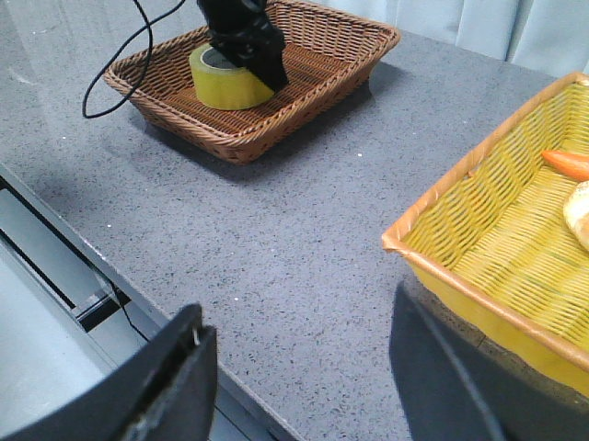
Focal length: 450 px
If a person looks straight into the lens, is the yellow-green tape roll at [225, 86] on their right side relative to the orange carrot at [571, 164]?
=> yes
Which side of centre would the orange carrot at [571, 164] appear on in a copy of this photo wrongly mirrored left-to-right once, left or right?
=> left
